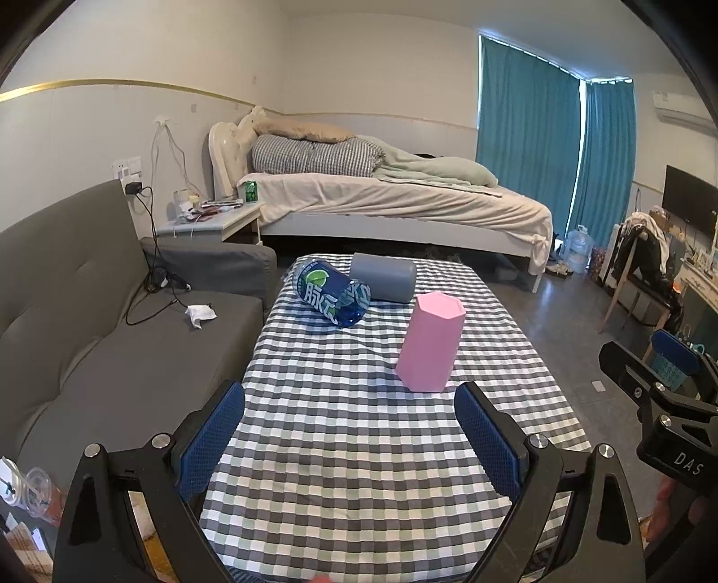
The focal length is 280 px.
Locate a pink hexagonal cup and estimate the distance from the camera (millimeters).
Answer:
(430, 341), 259 millimeters

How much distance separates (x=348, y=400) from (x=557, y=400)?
264 mm

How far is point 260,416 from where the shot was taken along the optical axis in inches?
9.82

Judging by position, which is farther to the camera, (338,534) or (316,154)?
(316,154)

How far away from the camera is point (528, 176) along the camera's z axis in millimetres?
2525

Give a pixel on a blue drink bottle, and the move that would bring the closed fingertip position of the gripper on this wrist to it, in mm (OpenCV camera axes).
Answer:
(331,292), offset (-22, -54, 224)

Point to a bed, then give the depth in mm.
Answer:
(404, 202), 1426 mm

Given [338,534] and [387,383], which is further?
[387,383]

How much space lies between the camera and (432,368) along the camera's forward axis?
271 mm

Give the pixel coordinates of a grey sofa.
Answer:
[90, 323]

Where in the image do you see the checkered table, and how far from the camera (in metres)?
(359, 449), 0.226 metres

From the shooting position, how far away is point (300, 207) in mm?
1478

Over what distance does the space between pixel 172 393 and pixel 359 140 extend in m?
1.79

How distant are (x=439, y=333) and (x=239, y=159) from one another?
67.16 inches

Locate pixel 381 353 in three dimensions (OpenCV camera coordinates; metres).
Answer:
(0.041, 0.058, 0.342)

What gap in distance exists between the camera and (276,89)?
203.3 cm

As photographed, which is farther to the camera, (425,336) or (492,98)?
(492,98)

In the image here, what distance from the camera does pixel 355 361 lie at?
1.065 feet

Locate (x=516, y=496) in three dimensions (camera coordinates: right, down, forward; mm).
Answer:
(46, 51, 52)

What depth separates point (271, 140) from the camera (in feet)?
5.07

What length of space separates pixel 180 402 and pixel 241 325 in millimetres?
297

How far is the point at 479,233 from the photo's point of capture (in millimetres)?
1449

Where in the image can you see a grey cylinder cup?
[383,276]
